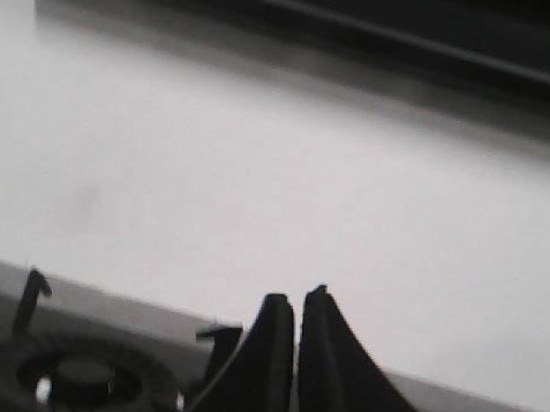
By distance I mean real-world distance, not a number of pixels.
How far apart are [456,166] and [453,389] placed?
22.9 cm

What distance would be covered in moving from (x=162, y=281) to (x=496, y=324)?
34.5 cm

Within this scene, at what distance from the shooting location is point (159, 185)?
0.58 metres

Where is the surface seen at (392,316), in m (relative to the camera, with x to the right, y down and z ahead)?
(0.121, 0.113, 0.586)

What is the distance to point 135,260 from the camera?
0.59 meters

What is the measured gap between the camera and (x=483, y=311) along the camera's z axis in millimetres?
584

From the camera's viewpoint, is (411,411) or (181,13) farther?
(181,13)

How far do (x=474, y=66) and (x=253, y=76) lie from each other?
0.21 meters

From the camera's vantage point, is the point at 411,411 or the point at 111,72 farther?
the point at 111,72

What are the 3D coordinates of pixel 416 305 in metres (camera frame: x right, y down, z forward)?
(0.145, 0.101, 0.584)

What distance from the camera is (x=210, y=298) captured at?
1.940 feet

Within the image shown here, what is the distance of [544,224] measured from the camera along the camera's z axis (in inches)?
22.63

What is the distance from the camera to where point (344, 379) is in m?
0.08

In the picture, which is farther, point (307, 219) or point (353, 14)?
point (307, 219)

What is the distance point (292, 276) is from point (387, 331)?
0.371ft

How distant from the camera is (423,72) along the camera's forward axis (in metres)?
0.49

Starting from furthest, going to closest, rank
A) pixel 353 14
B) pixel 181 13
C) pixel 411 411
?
pixel 181 13, pixel 353 14, pixel 411 411

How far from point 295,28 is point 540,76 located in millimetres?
220

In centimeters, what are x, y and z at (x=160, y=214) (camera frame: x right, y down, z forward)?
(-11.6, 0.8, 58.5)

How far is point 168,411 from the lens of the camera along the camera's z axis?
1.134 ft

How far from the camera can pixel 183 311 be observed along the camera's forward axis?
1.960 feet

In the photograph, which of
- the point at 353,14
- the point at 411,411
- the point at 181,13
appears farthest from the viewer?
the point at 181,13

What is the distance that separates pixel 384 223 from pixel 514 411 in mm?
235
